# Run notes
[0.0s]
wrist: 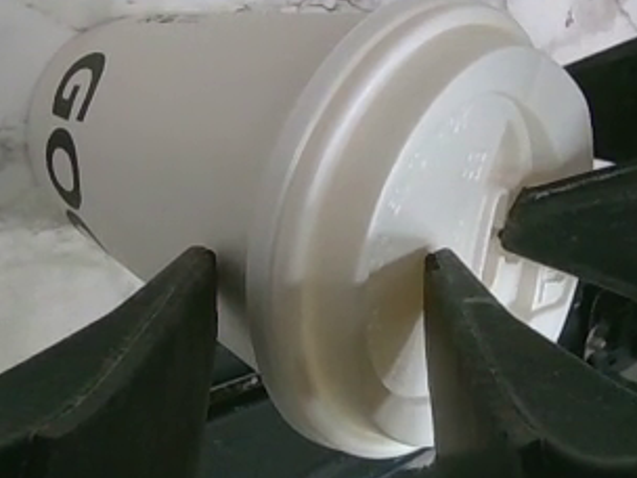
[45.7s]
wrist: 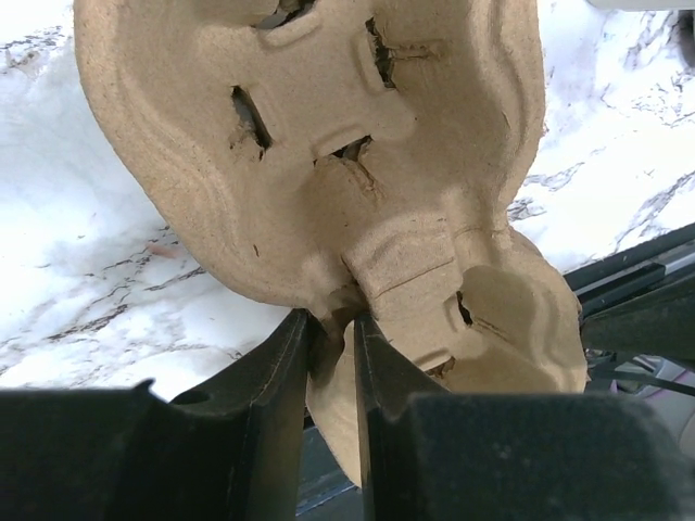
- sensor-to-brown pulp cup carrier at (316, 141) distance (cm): 14.5
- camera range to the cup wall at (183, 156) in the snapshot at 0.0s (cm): 15.0
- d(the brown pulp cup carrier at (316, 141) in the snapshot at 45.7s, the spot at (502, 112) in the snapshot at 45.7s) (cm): 6.1
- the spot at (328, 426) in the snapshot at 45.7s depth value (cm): 15.2
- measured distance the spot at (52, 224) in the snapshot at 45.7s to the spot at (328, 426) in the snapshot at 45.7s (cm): 12.5
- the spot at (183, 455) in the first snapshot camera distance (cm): 11.2
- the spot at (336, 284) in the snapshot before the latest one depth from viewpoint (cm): 12.8
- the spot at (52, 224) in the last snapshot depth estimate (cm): 15.4
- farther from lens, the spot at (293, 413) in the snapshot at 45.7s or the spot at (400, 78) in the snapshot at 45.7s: spot at (400, 78) in the snapshot at 45.7s
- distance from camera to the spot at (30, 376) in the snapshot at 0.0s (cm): 9.1
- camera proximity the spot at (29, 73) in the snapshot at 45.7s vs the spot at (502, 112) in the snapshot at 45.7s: spot at (502, 112) in the snapshot at 45.7s
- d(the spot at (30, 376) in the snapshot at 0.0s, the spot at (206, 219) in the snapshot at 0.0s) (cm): 5.7
